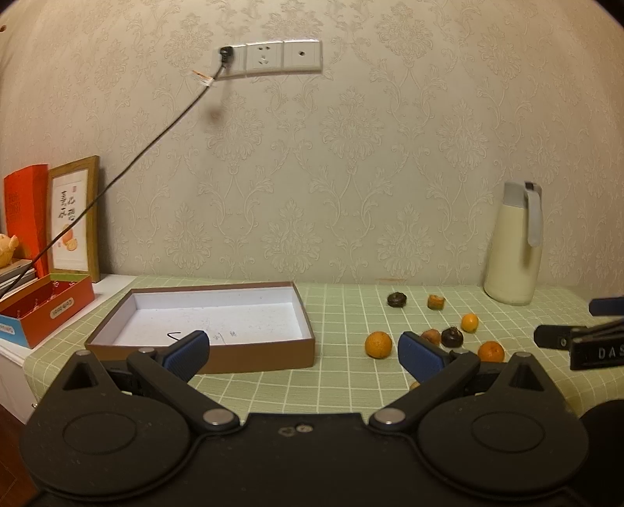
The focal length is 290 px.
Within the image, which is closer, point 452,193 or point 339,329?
point 339,329

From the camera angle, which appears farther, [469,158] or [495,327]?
[469,158]

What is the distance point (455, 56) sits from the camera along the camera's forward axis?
0.51 m

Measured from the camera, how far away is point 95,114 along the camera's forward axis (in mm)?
595

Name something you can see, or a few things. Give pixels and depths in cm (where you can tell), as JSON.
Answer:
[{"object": "cable", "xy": [129, 168]}, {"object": "empty brown box", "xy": [218, 361], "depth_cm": 34.8}, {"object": "red card", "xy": [23, 218]}, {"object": "red open box", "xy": [47, 308]}, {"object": "wall socket", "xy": [269, 59], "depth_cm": 54.1}]

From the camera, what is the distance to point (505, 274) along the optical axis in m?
0.53

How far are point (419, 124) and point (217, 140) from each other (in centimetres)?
46.6

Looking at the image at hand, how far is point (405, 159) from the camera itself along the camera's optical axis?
1.965 ft

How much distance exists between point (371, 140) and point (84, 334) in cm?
70.4

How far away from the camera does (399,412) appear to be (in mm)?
61

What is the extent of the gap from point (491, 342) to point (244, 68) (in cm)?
72.6

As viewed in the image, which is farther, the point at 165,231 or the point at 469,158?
the point at 165,231

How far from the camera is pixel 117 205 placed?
0.67m

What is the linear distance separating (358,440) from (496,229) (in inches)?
26.20

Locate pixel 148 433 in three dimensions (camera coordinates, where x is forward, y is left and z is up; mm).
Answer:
(48, 35, -37)

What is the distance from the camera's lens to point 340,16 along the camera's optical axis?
500 millimetres

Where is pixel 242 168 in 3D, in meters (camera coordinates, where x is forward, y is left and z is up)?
(0.631, 0.148, 0.216)

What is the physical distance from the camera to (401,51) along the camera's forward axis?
51.9 centimetres
